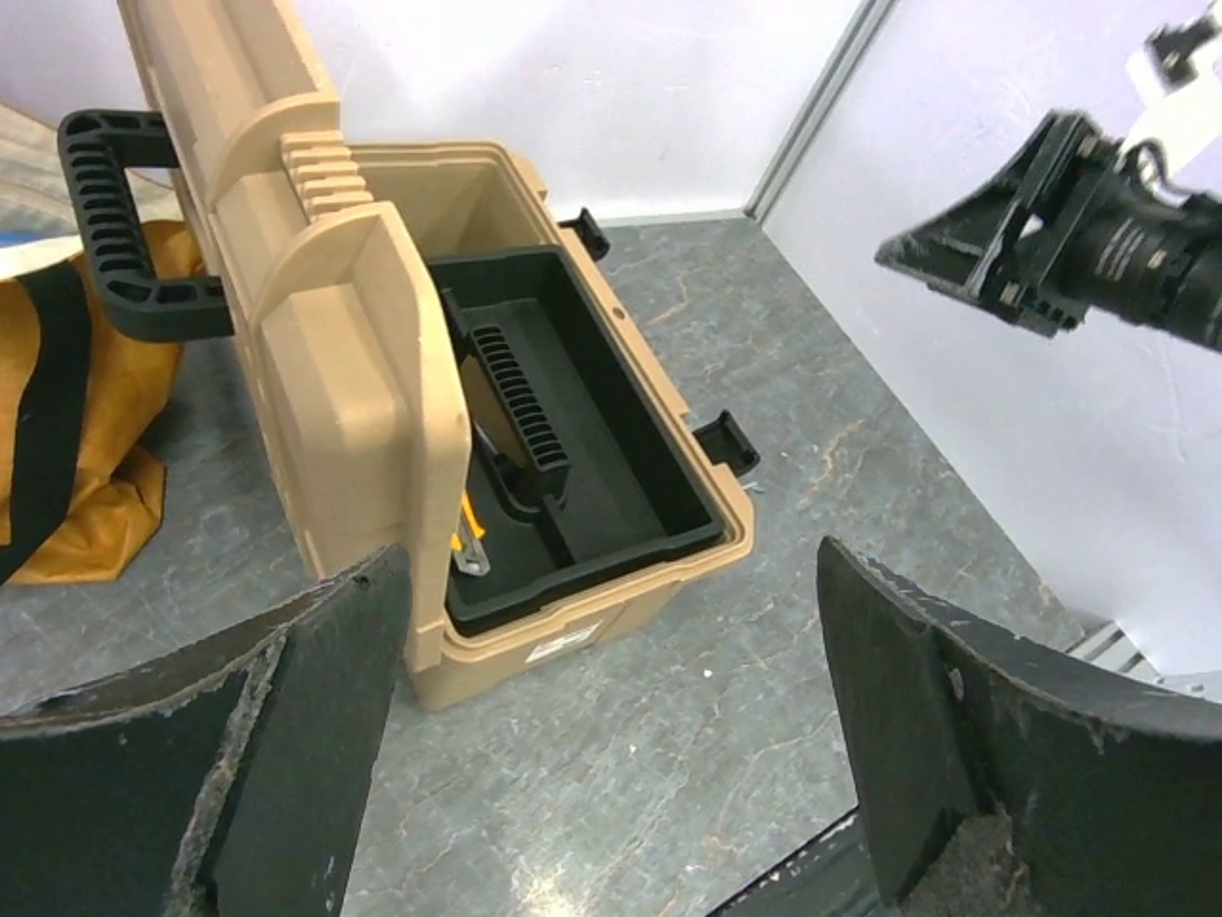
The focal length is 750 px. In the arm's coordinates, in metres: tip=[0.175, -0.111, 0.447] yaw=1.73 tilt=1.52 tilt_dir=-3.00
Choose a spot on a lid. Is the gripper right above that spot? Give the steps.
Lid: pixel (340, 335)
Where the gripper would land: (397, 881)
Offset right in the image ≈ -0.069 m
Offset up in the image ≈ 0.087 m
Image right, in the arm's axes = (cos(yaw), sin(yaw)) = (cos(1.73), sin(1.73)) = (-0.159, 0.987)
Image up, in the arm's axes = (-sin(yaw), cos(yaw)) = (-0.987, -0.159)
Move = offset right * image right + offset up * image up = -0.069 * (-0.159, 0.987) + 0.087 * (-0.987, -0.159) = (-0.075, -0.082) m
New position = tip + move = (0.175, -0.111) + (-0.075, -0.082) = (0.100, -0.193) m
Length of the move = sqrt((-0.075)^2 + (-0.082)^2) = 0.111 m
Lined up (within 0.02 m)? 0.111 >= 0.02, so no
